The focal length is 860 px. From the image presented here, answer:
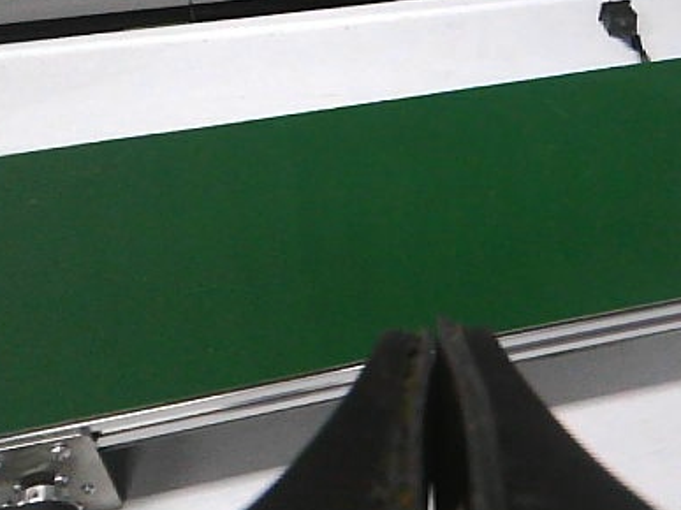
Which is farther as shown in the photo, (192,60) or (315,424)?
(192,60)

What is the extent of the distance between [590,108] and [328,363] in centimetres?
19.4

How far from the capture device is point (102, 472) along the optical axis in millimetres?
366

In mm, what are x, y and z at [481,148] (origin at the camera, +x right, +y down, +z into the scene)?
(69, -52, 417)

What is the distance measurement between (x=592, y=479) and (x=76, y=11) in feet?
1.904

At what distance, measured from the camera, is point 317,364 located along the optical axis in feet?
1.152

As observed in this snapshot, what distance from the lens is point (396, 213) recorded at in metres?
0.396

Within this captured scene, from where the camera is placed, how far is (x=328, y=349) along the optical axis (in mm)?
355

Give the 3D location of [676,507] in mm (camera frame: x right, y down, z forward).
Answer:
(148, 111, 380)

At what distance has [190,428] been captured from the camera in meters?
0.358

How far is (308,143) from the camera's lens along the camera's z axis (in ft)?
1.394

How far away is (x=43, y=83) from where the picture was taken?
0.565m

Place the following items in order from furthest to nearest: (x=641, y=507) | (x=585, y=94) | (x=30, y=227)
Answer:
(x=585, y=94) > (x=30, y=227) > (x=641, y=507)

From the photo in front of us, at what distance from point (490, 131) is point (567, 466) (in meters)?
0.358

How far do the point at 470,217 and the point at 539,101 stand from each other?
8.7 centimetres

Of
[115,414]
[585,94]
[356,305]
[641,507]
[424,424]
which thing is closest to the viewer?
[641,507]

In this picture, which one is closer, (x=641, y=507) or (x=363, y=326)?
(x=641, y=507)

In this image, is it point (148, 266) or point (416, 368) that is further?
point (148, 266)

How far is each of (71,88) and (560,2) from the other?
33.9cm

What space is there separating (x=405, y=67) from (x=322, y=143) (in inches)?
6.51

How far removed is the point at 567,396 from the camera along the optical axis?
41.5cm

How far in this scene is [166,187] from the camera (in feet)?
1.350

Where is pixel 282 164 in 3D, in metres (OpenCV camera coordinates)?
(-0.028, -0.044, 0.417)
